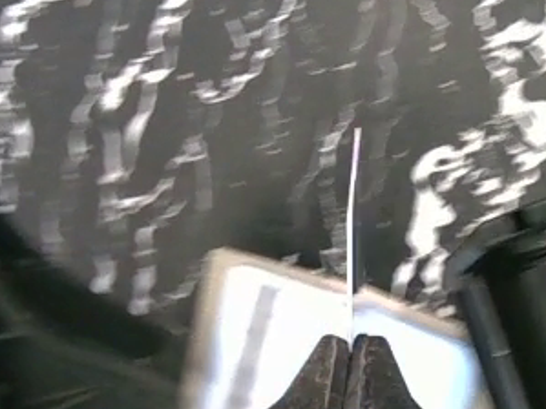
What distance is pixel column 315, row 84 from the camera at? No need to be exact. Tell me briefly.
It's about 0.40 m away.
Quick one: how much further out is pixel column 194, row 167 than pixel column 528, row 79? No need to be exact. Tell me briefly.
It's 0.12 m farther away.
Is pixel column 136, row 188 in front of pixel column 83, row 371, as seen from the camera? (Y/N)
N.
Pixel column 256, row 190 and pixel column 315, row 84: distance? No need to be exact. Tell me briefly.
0.06 m or so.
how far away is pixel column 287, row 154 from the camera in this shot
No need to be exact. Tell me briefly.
Around 0.41 m.
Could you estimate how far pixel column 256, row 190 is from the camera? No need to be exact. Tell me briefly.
It's about 0.42 m away.
